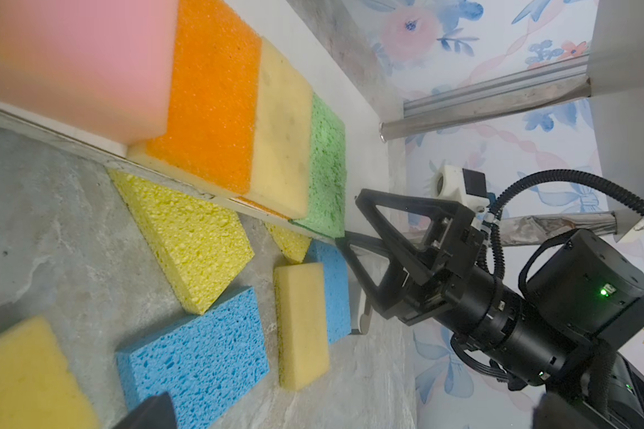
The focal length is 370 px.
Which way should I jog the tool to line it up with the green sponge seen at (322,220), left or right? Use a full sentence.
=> Relative to my fingers, the green sponge seen at (322,220) is on my left.
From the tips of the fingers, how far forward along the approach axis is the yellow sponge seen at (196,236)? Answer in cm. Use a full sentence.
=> Counting only the direction the gripper points, the yellow sponge seen at (196,236) is ahead of the jaw tips by 18.0 centimeters.
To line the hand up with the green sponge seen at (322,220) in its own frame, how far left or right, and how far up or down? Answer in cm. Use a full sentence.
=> The sideways and vertical offset from the gripper's axis to the green sponge seen at (322,220) is 2.7 centimeters left and 7.6 centimeters down.
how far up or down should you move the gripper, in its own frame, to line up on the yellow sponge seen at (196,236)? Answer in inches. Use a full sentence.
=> In the gripper frame, the vertical correction needed to align with the yellow sponge seen at (196,236) is 2.6 inches down.
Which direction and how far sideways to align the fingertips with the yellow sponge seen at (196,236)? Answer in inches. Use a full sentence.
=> The arm's lateral step to align the jaws with the yellow sponge seen at (196,236) is 4.7 inches left.
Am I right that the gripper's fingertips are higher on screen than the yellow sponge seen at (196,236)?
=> No.
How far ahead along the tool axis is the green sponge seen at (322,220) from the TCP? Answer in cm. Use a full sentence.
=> The fingertips would come level with the green sponge seen at (322,220) after a forward move of 22.0 centimeters.
